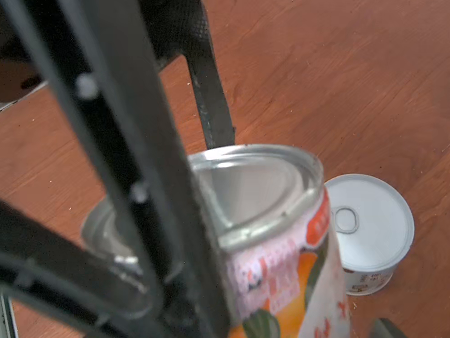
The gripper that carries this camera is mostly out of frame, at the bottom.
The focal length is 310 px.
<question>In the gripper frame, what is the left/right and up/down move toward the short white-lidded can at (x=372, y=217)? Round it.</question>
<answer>0.10 m right, then 0.05 m down</answer>
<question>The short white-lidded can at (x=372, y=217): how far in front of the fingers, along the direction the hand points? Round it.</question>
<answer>0.13 m</answer>
